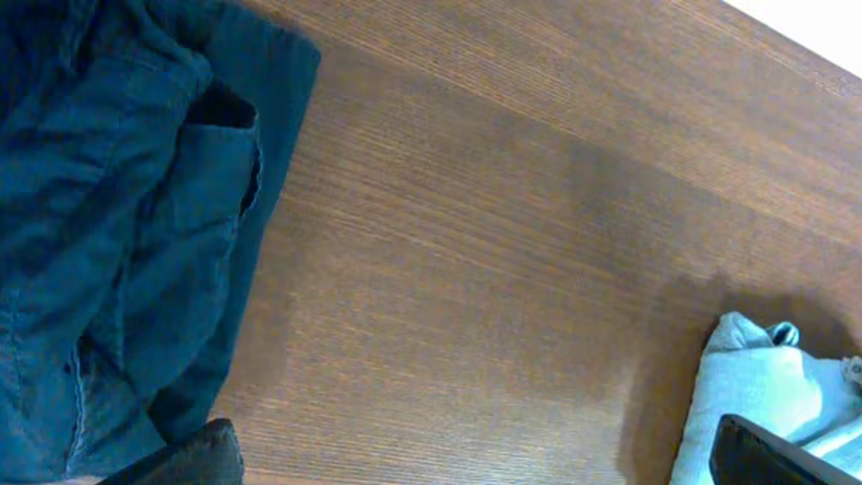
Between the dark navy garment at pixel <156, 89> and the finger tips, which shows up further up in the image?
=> The dark navy garment at pixel <156, 89>.
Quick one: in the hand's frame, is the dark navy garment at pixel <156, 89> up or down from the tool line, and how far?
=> 5.4 cm up.
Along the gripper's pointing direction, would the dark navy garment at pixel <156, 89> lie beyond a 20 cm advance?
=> No.
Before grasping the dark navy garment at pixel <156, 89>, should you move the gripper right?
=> No.
